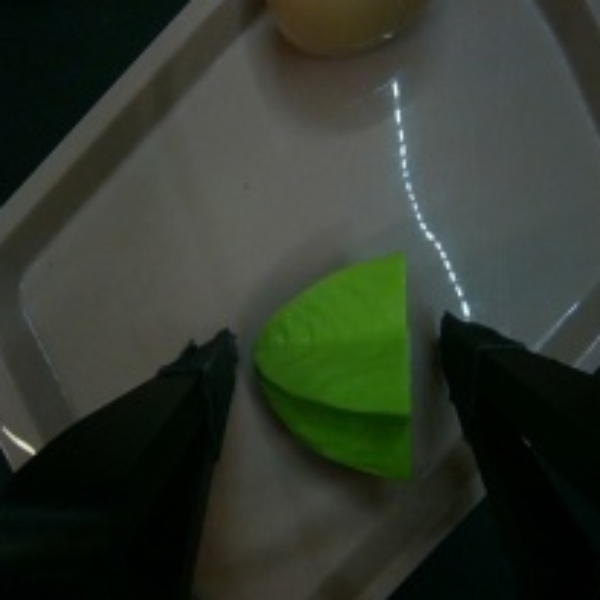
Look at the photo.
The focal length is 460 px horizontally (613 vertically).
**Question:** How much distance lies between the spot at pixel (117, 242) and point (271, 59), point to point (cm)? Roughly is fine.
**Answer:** 7 centimeters

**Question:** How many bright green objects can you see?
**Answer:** Just one.

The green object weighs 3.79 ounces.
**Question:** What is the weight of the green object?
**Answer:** 3.79 ounces

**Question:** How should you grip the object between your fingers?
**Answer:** Close both fingers gently and evenly, watching that its sloped sides don't make it slip out.

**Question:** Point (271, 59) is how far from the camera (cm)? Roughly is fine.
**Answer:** 15 centimeters

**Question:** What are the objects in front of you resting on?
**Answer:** They're on a pale, shiny tray with raised edges.

